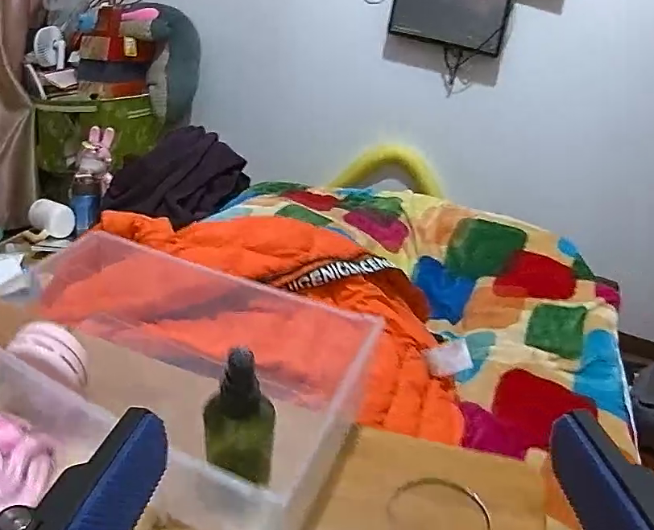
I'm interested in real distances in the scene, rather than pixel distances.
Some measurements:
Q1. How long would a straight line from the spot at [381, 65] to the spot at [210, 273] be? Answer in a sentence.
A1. That's roughly 5 feet.

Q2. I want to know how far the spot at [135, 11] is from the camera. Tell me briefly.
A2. Roughly 6 feet from the viewpoint.

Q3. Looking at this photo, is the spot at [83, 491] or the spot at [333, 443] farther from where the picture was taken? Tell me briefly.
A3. The spot at [333, 443], I'd say.

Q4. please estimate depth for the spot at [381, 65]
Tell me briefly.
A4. Close to 6 feet.

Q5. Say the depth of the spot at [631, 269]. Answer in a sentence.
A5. The depth is 6 feet.

